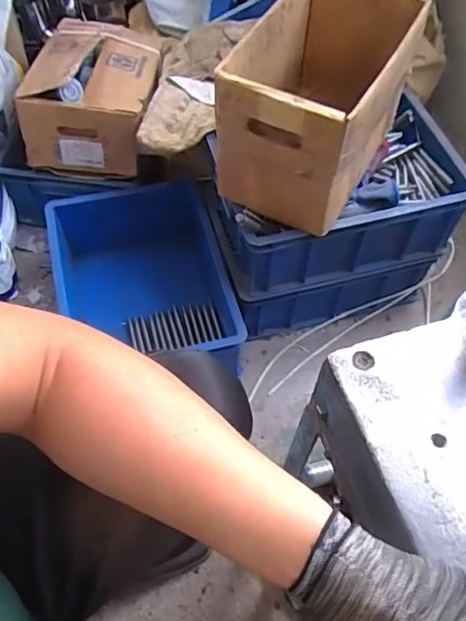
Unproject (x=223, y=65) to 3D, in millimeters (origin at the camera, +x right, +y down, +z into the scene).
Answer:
(-11, -304, 705)

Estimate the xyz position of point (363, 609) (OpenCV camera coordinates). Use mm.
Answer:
(77, 178, 286)

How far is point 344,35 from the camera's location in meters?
0.90

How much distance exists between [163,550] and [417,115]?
856 mm

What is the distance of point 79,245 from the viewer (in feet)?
3.69

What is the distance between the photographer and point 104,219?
43.04 inches

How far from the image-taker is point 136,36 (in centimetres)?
118.2

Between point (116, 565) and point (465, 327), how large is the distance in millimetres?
414

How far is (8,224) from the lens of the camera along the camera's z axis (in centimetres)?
108.4

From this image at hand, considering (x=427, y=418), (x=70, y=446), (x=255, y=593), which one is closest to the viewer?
(x=70, y=446)

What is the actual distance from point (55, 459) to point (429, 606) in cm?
26.9

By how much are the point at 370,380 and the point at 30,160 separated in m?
0.83

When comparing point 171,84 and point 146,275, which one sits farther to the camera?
point 146,275

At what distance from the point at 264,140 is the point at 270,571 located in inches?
21.71

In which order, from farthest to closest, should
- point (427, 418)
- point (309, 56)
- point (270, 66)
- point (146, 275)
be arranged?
point (146, 275)
point (309, 56)
point (270, 66)
point (427, 418)

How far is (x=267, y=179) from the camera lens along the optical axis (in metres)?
0.76

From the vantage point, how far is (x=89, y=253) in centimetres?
113.3

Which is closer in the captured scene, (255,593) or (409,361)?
(409,361)

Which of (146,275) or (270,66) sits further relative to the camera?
(146,275)

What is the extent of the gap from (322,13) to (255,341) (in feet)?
1.81

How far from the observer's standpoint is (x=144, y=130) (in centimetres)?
94.9

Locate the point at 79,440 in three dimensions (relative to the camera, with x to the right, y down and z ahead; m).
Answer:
(-0.105, 0.092, 0.352)

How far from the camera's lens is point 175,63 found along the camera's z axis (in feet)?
3.51
